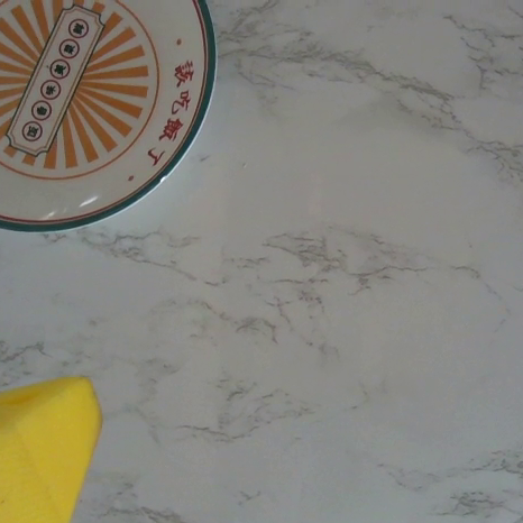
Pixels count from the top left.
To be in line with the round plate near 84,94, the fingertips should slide 0.15 m left.
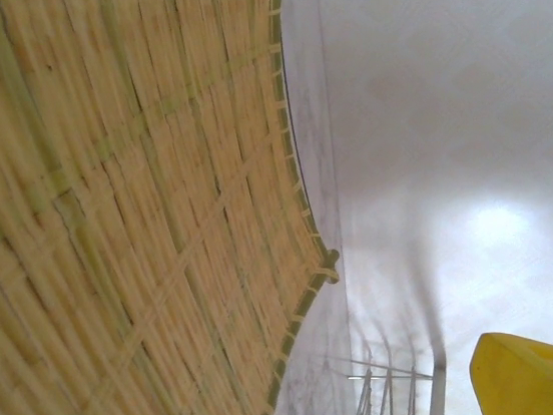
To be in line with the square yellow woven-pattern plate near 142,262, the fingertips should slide 0.04 m left.
